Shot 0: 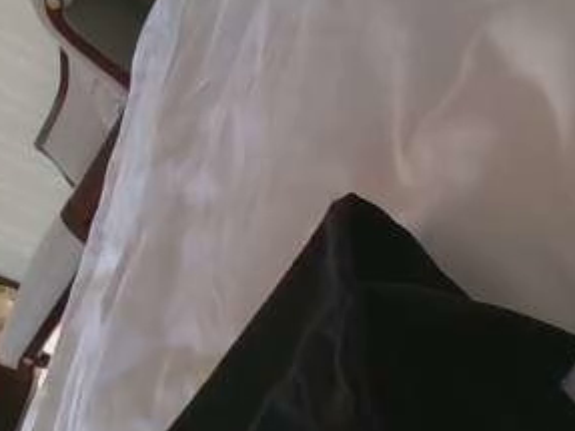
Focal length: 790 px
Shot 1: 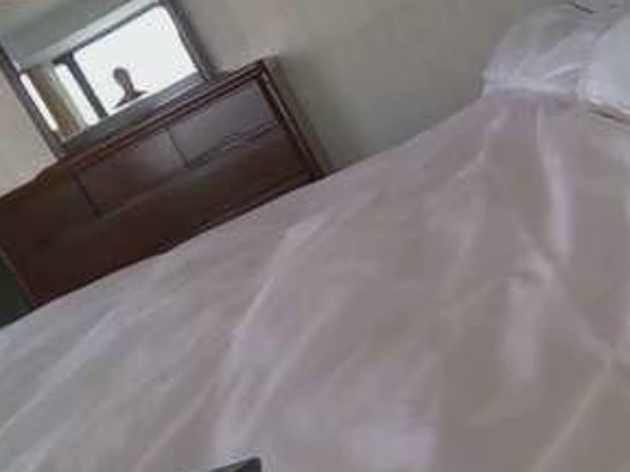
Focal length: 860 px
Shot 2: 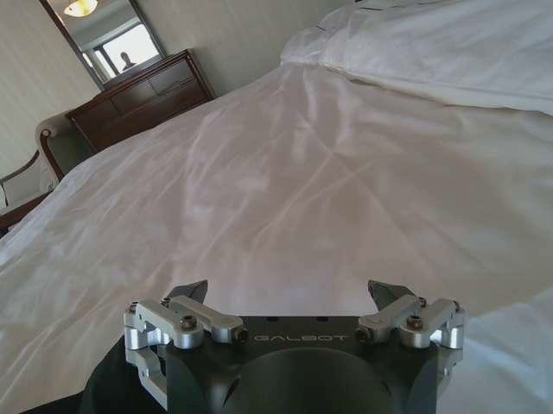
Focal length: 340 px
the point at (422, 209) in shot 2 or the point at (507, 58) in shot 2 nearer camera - the point at (422, 209) in shot 2
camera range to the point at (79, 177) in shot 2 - 124.5 centimetres
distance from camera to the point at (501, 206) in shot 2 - 23.6 centimetres
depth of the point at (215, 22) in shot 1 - 340.3 centimetres
